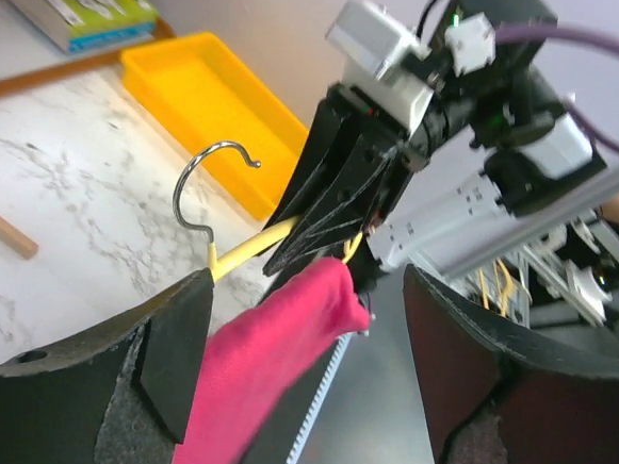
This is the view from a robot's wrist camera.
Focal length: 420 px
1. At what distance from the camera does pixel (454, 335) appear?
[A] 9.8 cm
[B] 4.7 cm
A
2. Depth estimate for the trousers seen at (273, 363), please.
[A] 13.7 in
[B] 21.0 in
A
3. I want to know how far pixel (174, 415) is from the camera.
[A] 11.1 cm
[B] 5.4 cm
A
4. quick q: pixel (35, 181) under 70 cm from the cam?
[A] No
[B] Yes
B
